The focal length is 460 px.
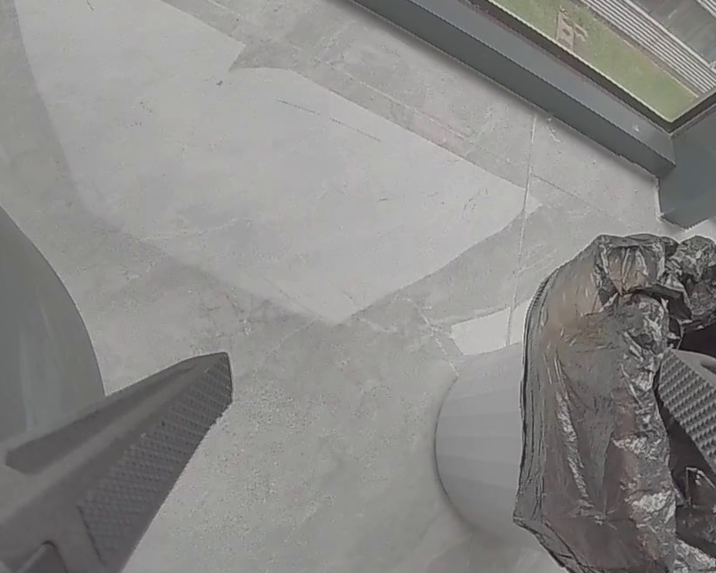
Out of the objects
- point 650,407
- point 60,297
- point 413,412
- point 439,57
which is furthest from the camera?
point 439,57

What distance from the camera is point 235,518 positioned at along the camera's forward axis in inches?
14.14

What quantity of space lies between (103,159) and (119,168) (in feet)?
0.056

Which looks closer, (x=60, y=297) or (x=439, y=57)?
(x=60, y=297)

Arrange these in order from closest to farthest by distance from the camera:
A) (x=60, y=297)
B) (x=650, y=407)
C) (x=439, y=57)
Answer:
(x=650, y=407)
(x=60, y=297)
(x=439, y=57)

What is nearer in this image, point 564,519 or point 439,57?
point 564,519

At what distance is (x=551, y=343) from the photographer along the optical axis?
0.832 feet

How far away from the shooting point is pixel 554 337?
253mm

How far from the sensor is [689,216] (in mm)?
597

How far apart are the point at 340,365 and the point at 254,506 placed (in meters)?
0.135

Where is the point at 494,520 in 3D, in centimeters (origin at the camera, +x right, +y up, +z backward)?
(10.4, -20.0, -37.0)

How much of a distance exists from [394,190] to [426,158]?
62 millimetres

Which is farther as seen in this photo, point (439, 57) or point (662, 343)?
point (439, 57)

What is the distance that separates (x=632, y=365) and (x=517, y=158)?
0.402 metres

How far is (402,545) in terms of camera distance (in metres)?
0.395

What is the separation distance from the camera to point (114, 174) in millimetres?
380

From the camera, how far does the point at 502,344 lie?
476 mm

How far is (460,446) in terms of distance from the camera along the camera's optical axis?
0.380 meters

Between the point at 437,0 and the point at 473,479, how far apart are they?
1.799ft

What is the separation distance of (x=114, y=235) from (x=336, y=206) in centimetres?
20.4

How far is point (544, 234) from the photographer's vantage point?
1.737 ft

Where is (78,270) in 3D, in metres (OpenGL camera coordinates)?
(-0.226, 0.001, -0.356)

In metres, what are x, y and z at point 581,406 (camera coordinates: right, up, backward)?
(0.114, -0.069, -0.231)
